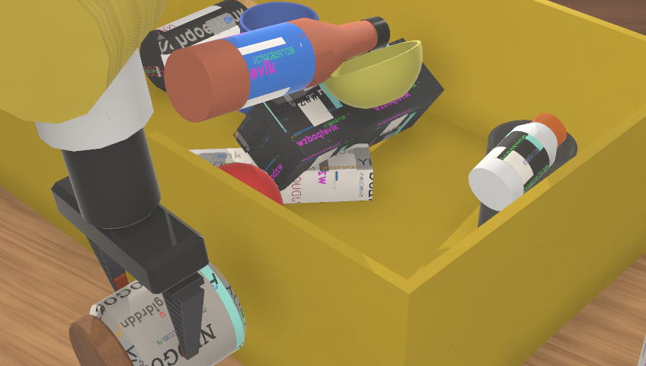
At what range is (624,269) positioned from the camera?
895 mm

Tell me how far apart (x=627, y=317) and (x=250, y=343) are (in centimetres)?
31.4

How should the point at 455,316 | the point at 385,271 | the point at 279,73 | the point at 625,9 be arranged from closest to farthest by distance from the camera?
the point at 385,271 → the point at 455,316 → the point at 279,73 → the point at 625,9

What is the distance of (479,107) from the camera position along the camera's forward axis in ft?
3.446

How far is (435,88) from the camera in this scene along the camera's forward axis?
1027 mm

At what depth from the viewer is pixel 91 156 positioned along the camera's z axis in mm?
582

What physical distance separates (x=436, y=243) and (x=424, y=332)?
0.273 meters

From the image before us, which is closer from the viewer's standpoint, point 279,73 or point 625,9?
point 279,73

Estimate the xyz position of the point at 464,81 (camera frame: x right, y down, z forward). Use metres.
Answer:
(0.144, -0.104, 1.049)

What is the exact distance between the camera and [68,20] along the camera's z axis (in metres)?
0.502

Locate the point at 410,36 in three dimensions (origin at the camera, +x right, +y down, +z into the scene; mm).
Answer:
(91, -153, 1076)

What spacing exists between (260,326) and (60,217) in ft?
0.873

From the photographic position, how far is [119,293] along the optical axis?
0.678 metres

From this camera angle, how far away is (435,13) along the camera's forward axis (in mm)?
1038

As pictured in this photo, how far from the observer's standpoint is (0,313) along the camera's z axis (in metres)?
0.848

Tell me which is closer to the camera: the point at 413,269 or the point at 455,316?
the point at 455,316

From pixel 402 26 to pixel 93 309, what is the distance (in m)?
0.526
